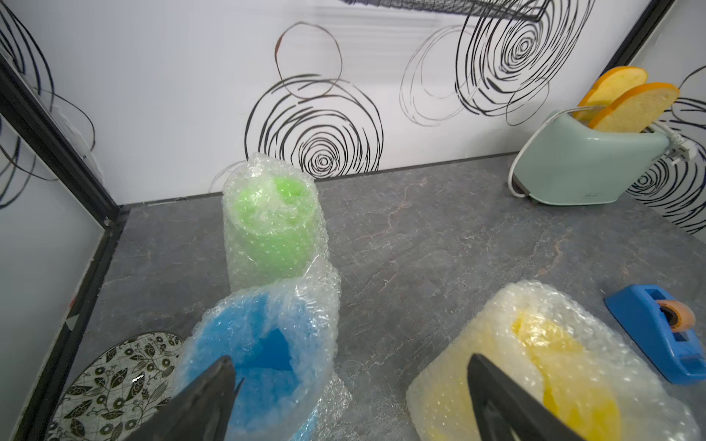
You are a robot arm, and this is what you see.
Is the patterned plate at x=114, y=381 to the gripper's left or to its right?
left
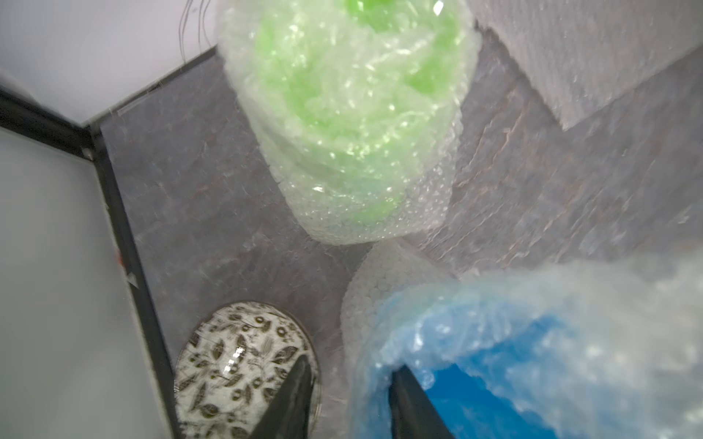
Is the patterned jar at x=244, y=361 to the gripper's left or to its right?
left
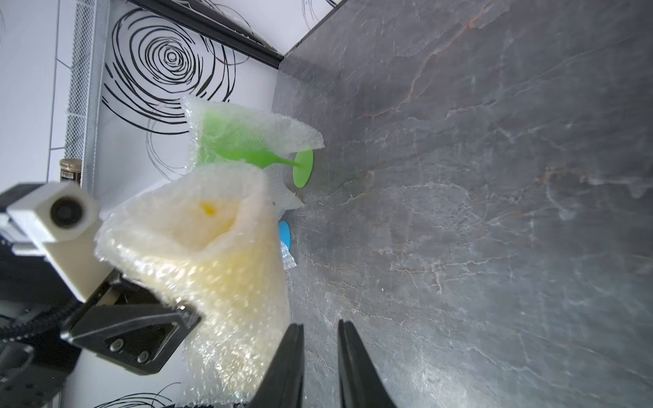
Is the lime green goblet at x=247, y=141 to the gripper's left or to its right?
left
